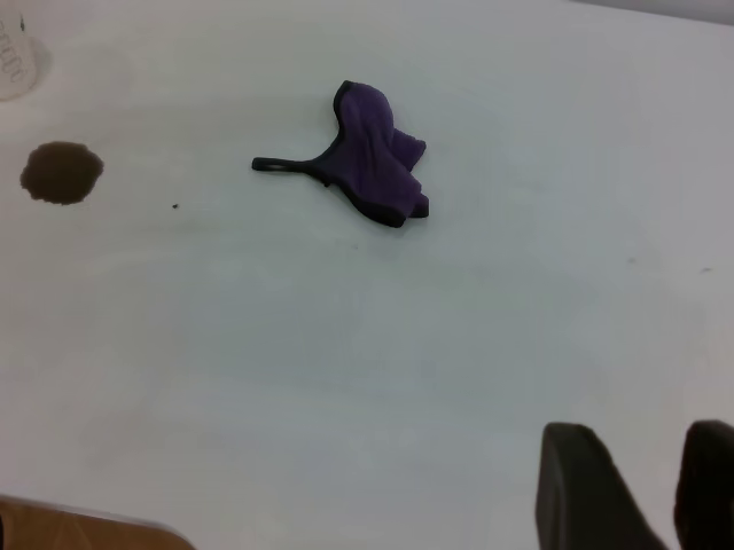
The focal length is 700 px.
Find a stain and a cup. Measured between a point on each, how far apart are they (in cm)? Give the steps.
Stain: pixel (62, 171), depth ≈ 58.8 cm
Cup: pixel (16, 52), depth ≈ 61.3 cm
Offset in the image plane ≈ 11.9 cm
Depth offset = 61.3 − 58.8 = 2.5 cm
Straight-line distance = √(offset in the image plane² + depth offset²) = √(11.9² + 2.5²) = 12.2 cm
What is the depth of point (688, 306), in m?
0.548
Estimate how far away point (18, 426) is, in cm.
47.6
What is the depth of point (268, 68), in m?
0.663
